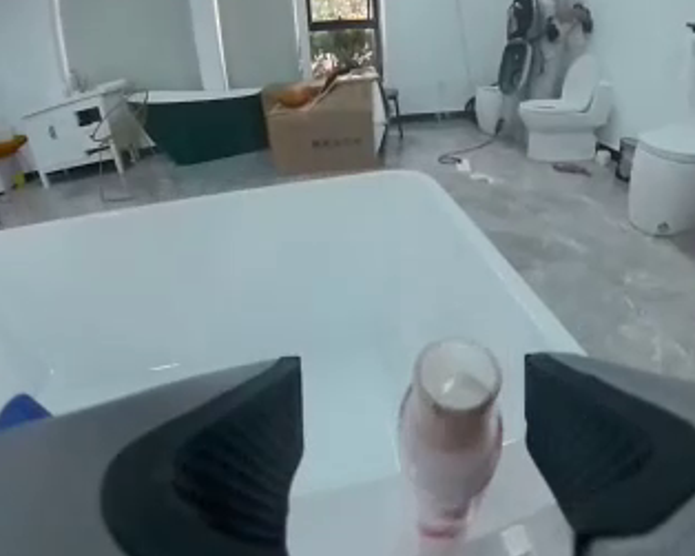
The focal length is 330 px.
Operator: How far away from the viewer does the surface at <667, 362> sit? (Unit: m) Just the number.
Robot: 0.843
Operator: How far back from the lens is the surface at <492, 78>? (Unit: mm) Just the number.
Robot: 3047
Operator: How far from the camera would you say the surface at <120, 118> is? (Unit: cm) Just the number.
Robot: 277.2
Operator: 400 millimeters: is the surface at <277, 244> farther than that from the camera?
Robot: Yes.
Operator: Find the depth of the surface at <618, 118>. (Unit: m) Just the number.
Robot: 1.864
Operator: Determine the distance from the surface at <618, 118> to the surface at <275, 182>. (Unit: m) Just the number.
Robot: 2.735
